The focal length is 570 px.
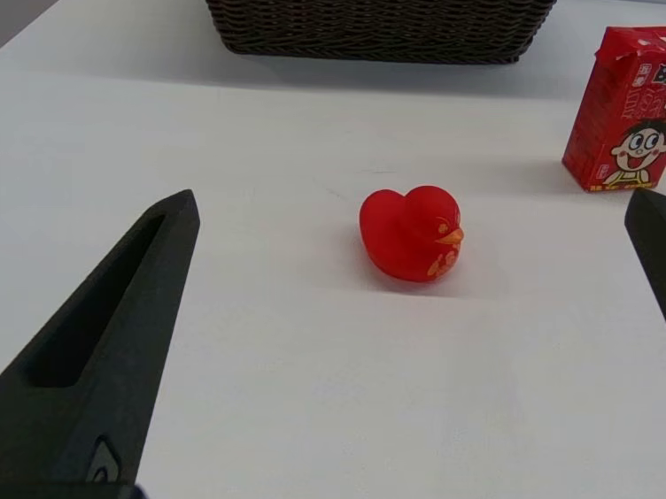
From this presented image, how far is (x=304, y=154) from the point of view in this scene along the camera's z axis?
335 mm

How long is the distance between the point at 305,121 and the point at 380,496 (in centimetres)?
24.0

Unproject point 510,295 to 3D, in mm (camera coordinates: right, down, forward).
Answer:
(81, 21, 256)

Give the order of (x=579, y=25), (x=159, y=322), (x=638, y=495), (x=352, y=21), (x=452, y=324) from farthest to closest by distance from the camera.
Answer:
(x=579, y=25) > (x=352, y=21) > (x=452, y=324) > (x=638, y=495) > (x=159, y=322)

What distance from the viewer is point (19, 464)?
0.066 meters

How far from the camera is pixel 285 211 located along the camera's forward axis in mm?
297

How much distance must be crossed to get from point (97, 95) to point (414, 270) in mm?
253

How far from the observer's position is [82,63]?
1.347ft

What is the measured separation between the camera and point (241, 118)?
1.191ft

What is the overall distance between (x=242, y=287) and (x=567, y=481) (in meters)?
0.150

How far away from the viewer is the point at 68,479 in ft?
0.224

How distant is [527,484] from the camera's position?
19.2 cm

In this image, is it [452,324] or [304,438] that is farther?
[452,324]

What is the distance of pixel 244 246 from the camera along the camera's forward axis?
277 millimetres

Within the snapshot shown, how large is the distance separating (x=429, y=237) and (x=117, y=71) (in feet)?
0.912

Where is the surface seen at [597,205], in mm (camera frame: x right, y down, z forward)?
(148, -24, 307)

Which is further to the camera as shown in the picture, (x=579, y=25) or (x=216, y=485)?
(x=579, y=25)

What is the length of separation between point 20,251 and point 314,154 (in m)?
0.157

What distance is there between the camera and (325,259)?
272mm

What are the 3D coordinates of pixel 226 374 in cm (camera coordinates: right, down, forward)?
(-4.0, 4.8, 22.4)

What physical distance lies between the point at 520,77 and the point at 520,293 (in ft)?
0.758

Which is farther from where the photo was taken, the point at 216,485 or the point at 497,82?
the point at 497,82

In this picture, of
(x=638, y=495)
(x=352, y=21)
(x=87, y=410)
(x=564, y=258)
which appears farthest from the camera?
(x=352, y=21)
